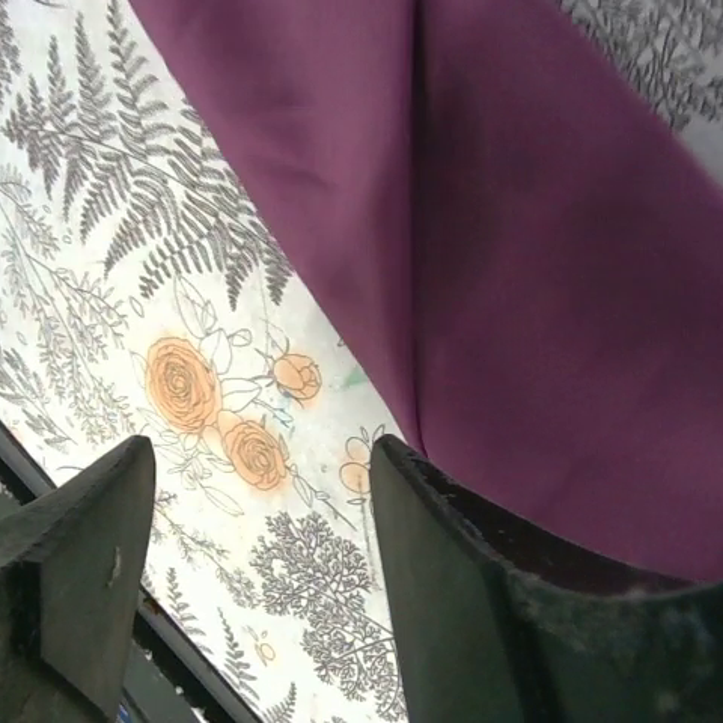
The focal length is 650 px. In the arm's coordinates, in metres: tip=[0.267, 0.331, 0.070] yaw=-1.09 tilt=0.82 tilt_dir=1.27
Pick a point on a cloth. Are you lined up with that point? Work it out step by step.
Cloth: at (616, 365)
Where the gripper would land if lowered straight down: (377, 383)
Gap right in the picture ~ 0.060 m
Gap up in the picture ~ 0.018 m
Picture right, in the arm's axes = (cos(yaw), sin(yaw)) = (cos(-1.09), sin(-1.09)) = (0.462, -0.887)
Picture up, in the arm's axes = (-sin(yaw), cos(yaw)) = (0.887, 0.462)
Move = gap right * picture right + gap up * picture up = 0.060 * (0.462, -0.887) + 0.018 * (0.887, 0.462) = (0.044, -0.045) m
Goal = tip + move = (0.267, 0.331) + (0.044, -0.045) = (0.311, 0.286) m
Length of the move = sqrt(0.044**2 + (-0.045)**2) = 0.063 m
Lined up (within 0.02 m)? 0.063 >= 0.02, so no
